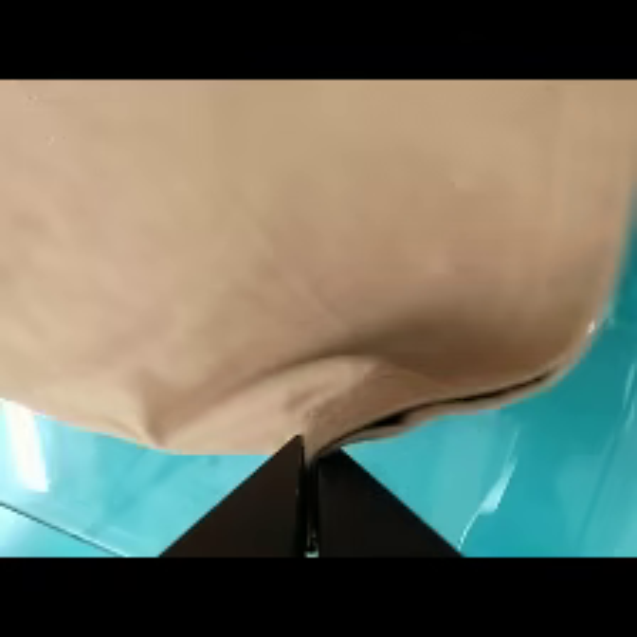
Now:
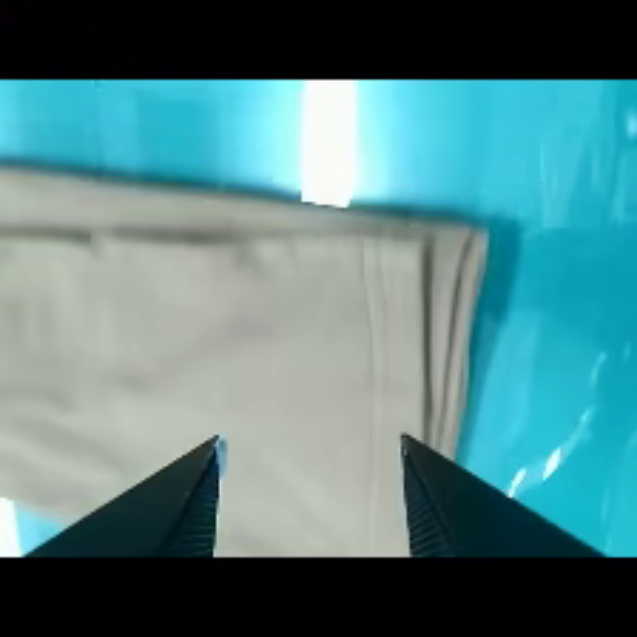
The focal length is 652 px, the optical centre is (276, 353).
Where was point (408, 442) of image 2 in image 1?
on the gripper
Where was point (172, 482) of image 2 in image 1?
on the gripper
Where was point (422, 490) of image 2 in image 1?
on the gripper
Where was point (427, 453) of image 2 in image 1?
on the gripper
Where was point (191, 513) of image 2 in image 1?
on the gripper
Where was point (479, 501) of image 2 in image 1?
on the gripper
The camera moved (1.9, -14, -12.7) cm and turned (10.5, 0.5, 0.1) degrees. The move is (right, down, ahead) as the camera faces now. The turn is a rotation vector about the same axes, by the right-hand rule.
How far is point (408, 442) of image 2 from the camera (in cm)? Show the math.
Match in image 1: it moves with the camera, so can't triangulate
Depth by eye: about 16.1 cm
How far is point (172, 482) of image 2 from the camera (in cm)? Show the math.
Match in image 1: it moves with the camera, so can't triangulate
Depth by eye: about 13.5 cm
